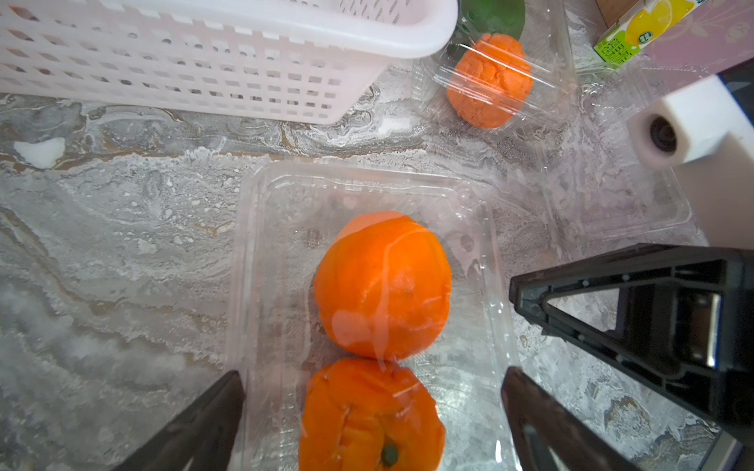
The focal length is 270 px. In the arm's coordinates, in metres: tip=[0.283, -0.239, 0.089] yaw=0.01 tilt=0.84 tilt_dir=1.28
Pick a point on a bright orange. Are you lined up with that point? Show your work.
Bright orange: at (370, 406)
Spot straight below the gripper: (334, 357)
Offset right in the image ≈ 0.006 m
Offset up in the image ≈ -0.012 m
Image right, in the arm's axes = (cos(yaw), sin(yaw)) = (cos(0.01), sin(0.01)) = (1.000, 0.010)
Image up, in the arm's axes = (-sin(yaw), cos(yaw)) = (-0.010, 1.000)
Move = offset right * image right + offset up * image up = 0.006 * (1.000, 0.010) + (-0.012) * (-0.010, 1.000) = (0.006, -0.012) m
New position = tip + move = (0.283, -0.239) + (0.006, -0.012) = (0.289, -0.251) m
Length of the move = sqrt(0.006^2 + (-0.012)^2) = 0.013 m
Lined up (within 0.02 m)? 0.013 < 0.02, so yes
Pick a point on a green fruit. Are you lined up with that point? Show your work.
Green fruit: at (493, 17)
Spot straight below the gripper: (334, 357)
Offset right in the image ≈ 0.116 m
Offset up in the image ≈ 0.256 m
Image right, in the arm's axes = (cos(yaw), sin(yaw)) = (cos(0.01), sin(0.01)) = (1.000, 0.010)
Image up, in the arm's axes = (-sin(yaw), cos(yaw)) = (-0.010, 1.000)
Move = offset right * image right + offset up * image up = 0.116 * (1.000, 0.010) + 0.256 * (-0.010, 1.000) = (0.113, 0.257) m
New position = tip + move = (0.283, -0.239) + (0.113, 0.257) = (0.396, 0.018) m
Length of the move = sqrt(0.113^2 + 0.257^2) = 0.281 m
Lined up (within 0.02 m)? 0.281 >= 0.02, so no
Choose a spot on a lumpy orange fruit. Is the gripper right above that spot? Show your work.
Lumpy orange fruit: at (488, 64)
Spot straight below the gripper: (334, 357)
Offset right in the image ≈ 0.101 m
Offset up in the image ≈ 0.200 m
Image right, in the arm's axes = (cos(yaw), sin(yaw)) = (cos(0.01), sin(0.01)) = (1.000, 0.010)
Image up, in the arm's axes = (-sin(yaw), cos(yaw)) = (-0.010, 1.000)
Move = offset right * image right + offset up * image up = 0.101 * (1.000, 0.010) + 0.200 * (-0.010, 1.000) = (0.099, 0.201) m
New position = tip + move = (0.283, -0.239) + (0.099, 0.201) = (0.382, -0.038) m
Length of the move = sqrt(0.099^2 + 0.201^2) = 0.224 m
Lined up (within 0.02 m)? 0.224 >= 0.02, so no
